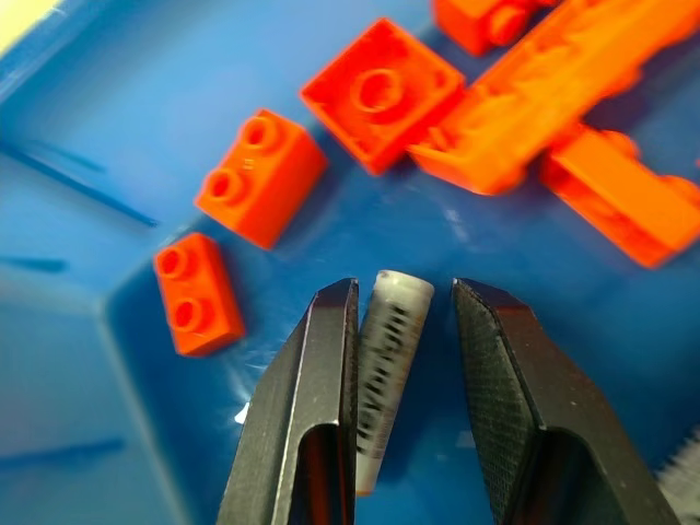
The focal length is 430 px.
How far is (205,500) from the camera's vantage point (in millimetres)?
114

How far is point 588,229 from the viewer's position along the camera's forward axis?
0.338 ft

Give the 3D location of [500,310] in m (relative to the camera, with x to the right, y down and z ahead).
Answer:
(0.028, 0.009, 0.078)

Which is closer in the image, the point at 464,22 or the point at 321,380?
the point at 321,380

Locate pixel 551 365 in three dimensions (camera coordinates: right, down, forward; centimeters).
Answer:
(3.2, 1.6, 6.7)

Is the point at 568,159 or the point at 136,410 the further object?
the point at 136,410

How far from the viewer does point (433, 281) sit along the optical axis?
0.112 metres

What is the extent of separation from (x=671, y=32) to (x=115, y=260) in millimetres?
148

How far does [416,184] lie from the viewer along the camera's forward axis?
117 mm

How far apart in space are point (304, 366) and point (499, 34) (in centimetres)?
9.9

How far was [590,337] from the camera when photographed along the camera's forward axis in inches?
3.90

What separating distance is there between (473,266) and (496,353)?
0.040 meters

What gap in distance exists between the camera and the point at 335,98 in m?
0.117

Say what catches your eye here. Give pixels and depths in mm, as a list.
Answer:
- battery [386, 349]: 102 mm

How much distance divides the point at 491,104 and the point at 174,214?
0.299ft

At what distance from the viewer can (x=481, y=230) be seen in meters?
0.109

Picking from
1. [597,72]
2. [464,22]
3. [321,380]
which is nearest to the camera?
[321,380]

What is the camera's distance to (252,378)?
118mm
